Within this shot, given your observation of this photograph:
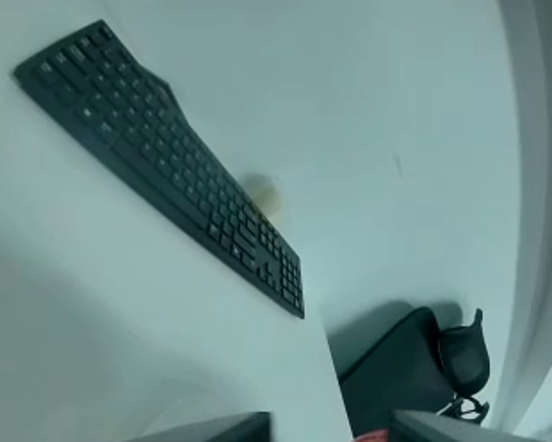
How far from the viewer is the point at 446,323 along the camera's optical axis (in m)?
0.685

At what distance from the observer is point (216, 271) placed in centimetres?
29.6

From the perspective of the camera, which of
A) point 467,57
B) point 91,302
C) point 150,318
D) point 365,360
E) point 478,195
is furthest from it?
point 365,360

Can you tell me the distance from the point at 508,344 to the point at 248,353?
1190 mm

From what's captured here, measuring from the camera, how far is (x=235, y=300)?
11.81 inches

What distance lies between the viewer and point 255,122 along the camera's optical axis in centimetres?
44.2

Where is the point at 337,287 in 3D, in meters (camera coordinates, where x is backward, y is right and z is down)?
(-0.596, 0.140, 0.152)

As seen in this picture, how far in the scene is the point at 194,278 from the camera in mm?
253

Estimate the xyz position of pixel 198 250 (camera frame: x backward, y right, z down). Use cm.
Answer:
(-28.5, -8.1, 2.9)

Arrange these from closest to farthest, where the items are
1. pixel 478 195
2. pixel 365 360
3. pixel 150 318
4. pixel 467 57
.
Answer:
1. pixel 150 318
2. pixel 467 57
3. pixel 478 195
4. pixel 365 360

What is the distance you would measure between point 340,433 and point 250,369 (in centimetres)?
24.1

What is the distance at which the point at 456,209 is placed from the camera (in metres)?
0.517

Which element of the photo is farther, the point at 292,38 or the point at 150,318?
the point at 292,38

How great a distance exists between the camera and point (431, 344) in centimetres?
61.5

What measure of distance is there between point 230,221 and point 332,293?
37.0 centimetres

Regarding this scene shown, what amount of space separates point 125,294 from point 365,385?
676mm

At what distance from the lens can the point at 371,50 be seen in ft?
1.294

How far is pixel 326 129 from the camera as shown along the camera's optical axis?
44.9 cm

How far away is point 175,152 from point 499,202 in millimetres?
657

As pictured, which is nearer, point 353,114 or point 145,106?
point 145,106

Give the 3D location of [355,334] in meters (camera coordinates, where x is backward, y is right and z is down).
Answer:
(-0.674, 0.214, 0.309)

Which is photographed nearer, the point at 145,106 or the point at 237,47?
the point at 145,106

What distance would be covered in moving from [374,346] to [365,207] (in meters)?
0.358
